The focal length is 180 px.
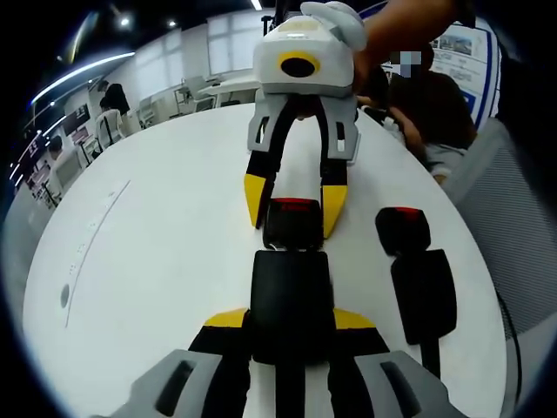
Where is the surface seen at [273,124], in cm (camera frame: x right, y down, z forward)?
(-1.2, -8.7, 14.6)

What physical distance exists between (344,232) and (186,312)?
160 mm

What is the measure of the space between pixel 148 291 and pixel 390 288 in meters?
0.22

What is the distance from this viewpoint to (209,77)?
96.30 inches

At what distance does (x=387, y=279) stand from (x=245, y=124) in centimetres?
41.2

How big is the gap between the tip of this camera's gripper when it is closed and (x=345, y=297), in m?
0.04

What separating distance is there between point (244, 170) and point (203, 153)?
114 mm

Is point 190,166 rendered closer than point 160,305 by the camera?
No

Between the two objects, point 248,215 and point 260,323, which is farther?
point 248,215

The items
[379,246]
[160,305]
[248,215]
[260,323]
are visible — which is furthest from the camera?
[248,215]

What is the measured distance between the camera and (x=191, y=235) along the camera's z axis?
0.17 m

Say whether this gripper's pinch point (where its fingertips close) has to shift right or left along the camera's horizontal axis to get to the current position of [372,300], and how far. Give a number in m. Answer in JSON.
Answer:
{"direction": "right", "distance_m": 0.065}

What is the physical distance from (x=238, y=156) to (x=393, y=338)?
0.993 feet

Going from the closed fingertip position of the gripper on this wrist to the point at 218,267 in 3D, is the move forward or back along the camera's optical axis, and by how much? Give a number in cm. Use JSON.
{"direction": "forward", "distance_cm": 3.4}

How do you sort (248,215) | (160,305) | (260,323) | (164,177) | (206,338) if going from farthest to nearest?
(164,177), (248,215), (160,305), (260,323), (206,338)

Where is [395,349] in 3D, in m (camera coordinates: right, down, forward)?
(0.083, 0.097, 0.097)

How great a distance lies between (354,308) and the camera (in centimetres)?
12.4

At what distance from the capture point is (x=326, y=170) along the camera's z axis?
0.484 feet

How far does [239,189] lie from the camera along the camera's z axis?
0.22 m

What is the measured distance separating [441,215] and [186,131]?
565 millimetres

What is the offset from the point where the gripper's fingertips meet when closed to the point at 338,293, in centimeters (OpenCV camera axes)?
(3.6, -0.3, 1.8)

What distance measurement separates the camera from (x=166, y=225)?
0.18 m

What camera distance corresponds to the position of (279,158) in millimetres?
170

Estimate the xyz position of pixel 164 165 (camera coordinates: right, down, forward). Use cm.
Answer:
(-23.4, -10.9, 27.9)

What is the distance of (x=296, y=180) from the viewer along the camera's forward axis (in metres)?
0.23

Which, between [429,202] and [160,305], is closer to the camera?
[160,305]

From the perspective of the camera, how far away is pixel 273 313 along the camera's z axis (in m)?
0.09
